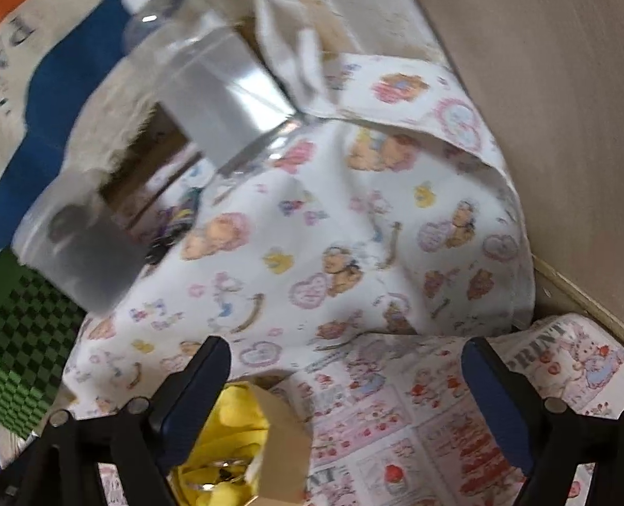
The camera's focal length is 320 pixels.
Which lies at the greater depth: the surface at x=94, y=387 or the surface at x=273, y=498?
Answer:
the surface at x=94, y=387
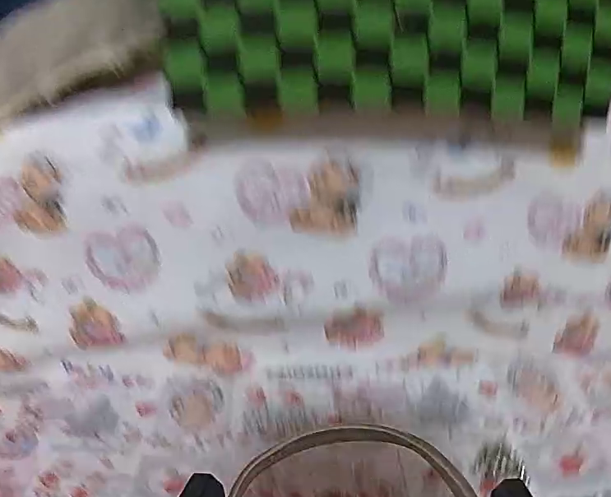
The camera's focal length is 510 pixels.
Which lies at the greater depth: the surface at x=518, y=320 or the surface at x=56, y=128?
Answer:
the surface at x=518, y=320
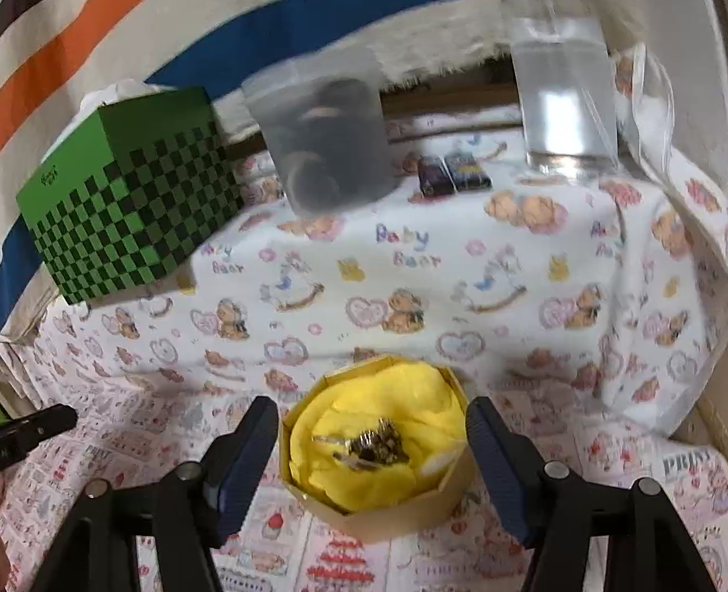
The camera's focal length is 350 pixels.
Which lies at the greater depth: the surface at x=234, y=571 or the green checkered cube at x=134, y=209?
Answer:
the green checkered cube at x=134, y=209
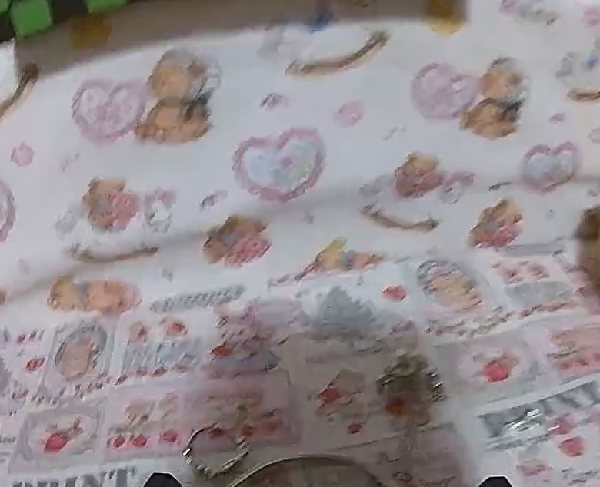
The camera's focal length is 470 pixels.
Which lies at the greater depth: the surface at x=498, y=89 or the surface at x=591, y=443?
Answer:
the surface at x=498, y=89
